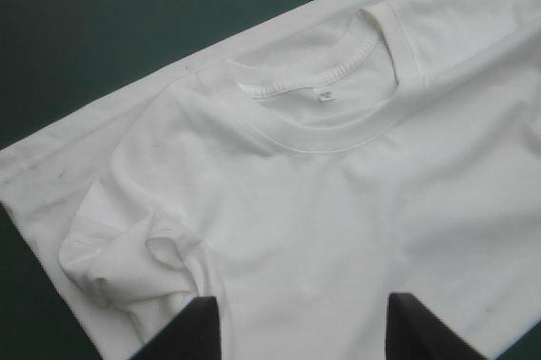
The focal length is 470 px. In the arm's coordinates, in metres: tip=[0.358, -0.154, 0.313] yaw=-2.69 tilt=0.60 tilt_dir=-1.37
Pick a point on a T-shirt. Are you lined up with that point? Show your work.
T-shirt: at (343, 178)
Going straight down, the gripper lands at: (252, 317)
Offset right in the picture ≈ 0.073 m
Offset up in the picture ≈ 0.107 m
Picture right, in the arm's axes = (cos(yaw), sin(yaw)) = (cos(-2.69), sin(-2.69)) = (-0.900, -0.436)
Picture up, in the arm's axes = (-sin(yaw), cos(yaw)) = (0.436, -0.900)
Move = offset right × picture right + offset up × picture up = 0.073 × (-0.900, -0.436) + 0.107 × (0.436, -0.900) = (-0.019, -0.128) m
Goal = tip + move = (0.358, -0.154) + (-0.019, -0.128) = (0.339, -0.282) m
Length of the move = √((-0.019)² + (-0.128)²) = 0.129 m
Lined up (within 0.02 m)? 0.129 ≥ 0.02, so no
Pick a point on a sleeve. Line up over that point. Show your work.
Sleeve: at (131, 252)
Going straight down, the gripper lands at: (252, 317)
Offset right in the picture ≈ -0.083 m
Offset up in the picture ≈ 0.047 m
Picture right, in the arm's axes = (cos(yaw), sin(yaw)) = (cos(-2.69), sin(-2.69)) = (-0.900, -0.436)
Picture up, in the arm's axes = (-sin(yaw), cos(yaw)) = (0.436, -0.900)
Move = offset right × picture right + offset up × picture up = -0.083 × (-0.900, -0.436) + 0.047 × (0.436, -0.900) = (0.095, -0.006) m
Goal = tip + move = (0.358, -0.154) + (0.095, -0.006) = (0.453, -0.160) m
Length of the move = √(0.095² + (-0.006)²) = 0.095 m
Already lined up (within 0.02 m)? 0.095 ≥ 0.02, so no
